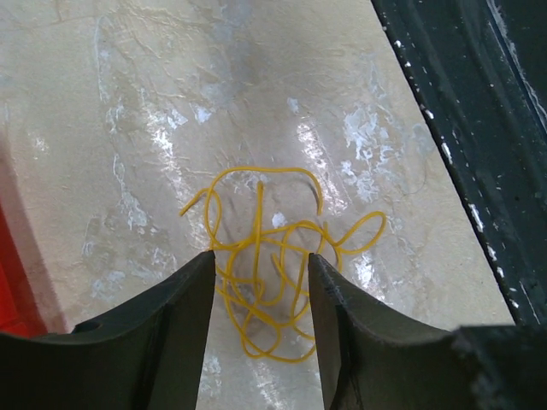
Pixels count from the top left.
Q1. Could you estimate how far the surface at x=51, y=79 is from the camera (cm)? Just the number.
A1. 19.3

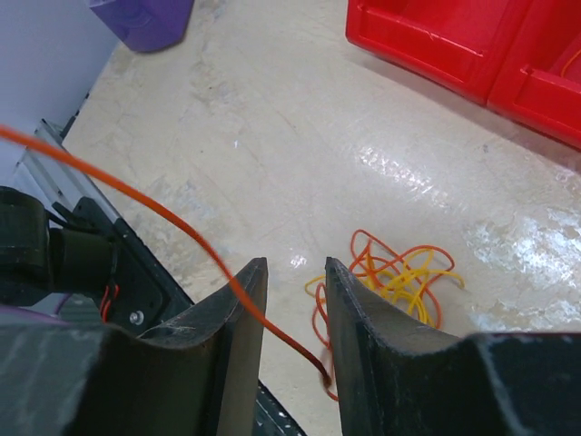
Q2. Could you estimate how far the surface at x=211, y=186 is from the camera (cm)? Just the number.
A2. 35.1

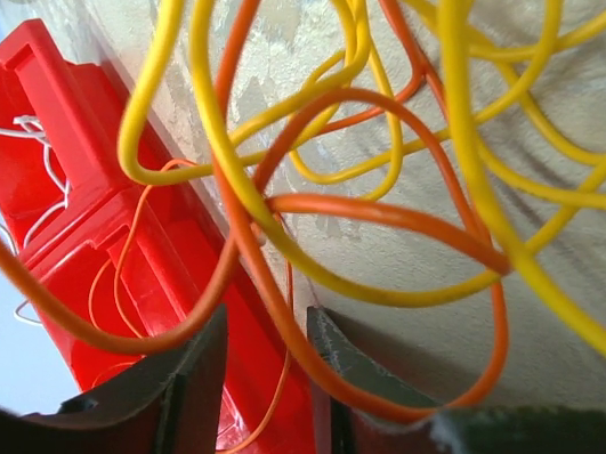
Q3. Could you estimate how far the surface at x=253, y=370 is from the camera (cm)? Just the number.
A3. 16.0

